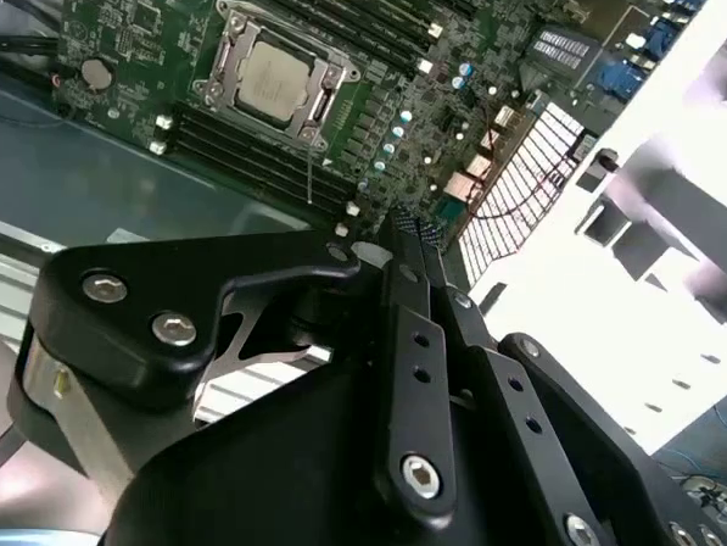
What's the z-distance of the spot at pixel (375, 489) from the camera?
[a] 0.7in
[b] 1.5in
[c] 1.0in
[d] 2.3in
[d] 2.3in
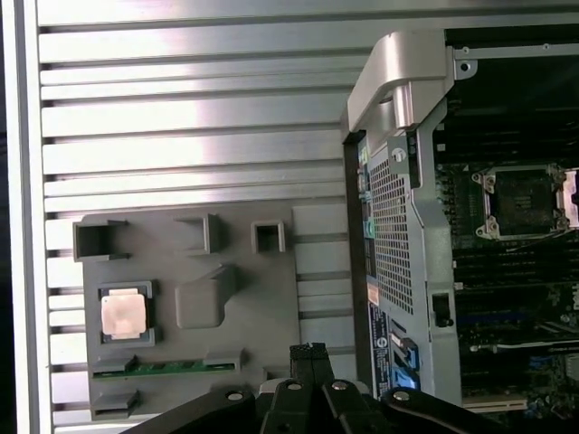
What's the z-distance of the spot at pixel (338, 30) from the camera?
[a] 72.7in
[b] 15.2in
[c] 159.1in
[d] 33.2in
[b] 15.2in
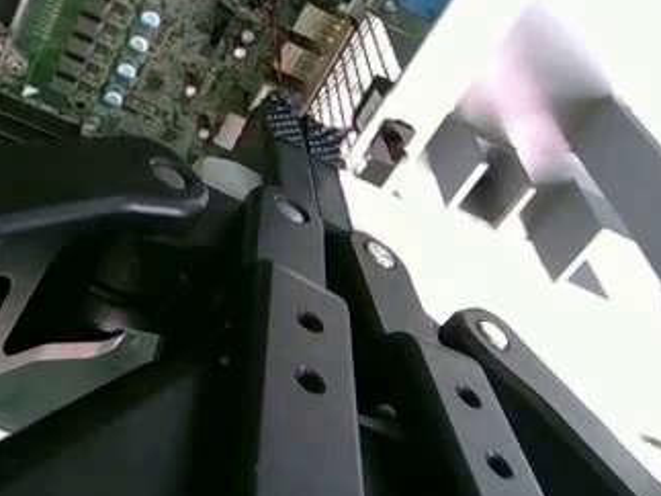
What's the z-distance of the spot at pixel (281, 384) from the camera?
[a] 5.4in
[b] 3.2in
[b] 3.2in
